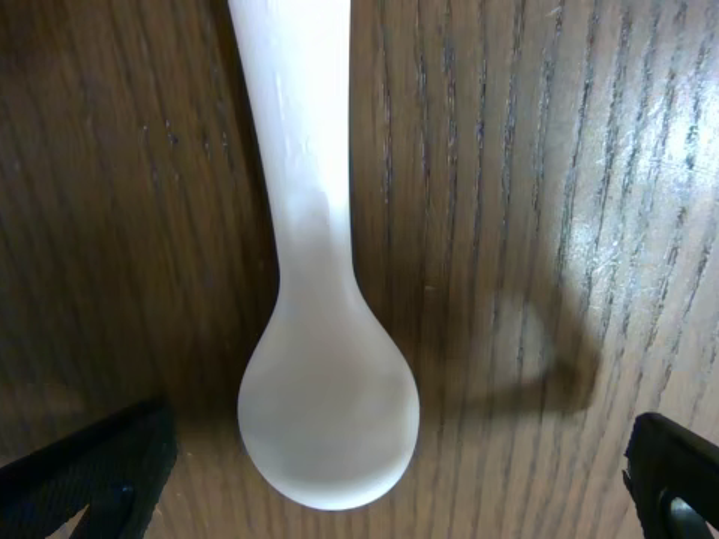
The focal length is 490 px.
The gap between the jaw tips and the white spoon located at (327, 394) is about two centimetres.
